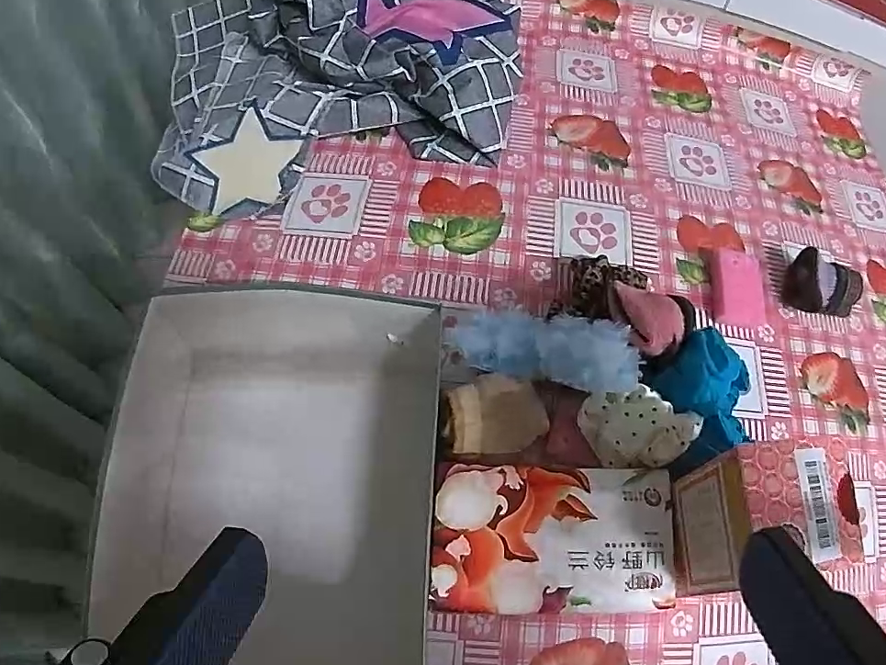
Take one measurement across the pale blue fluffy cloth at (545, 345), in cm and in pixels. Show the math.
Actual size ≈ 4.0 cm
Edge pixels: (542, 377), (549, 320)
Size in the image = √((549 - 542)² + (377 - 320)²) = 57 px
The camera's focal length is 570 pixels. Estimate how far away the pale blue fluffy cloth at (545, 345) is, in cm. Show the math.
Depth = focal length · actual size / size in the image = 570 · 4.0 / 57 = 40.0 cm
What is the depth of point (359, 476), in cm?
38.8
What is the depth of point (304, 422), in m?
0.399
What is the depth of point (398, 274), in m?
0.463
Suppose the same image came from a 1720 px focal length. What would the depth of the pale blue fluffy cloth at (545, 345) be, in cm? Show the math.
Depth = focal length · actual size / size in the image = 1720 · 4.0 / 57 = 120.7 cm
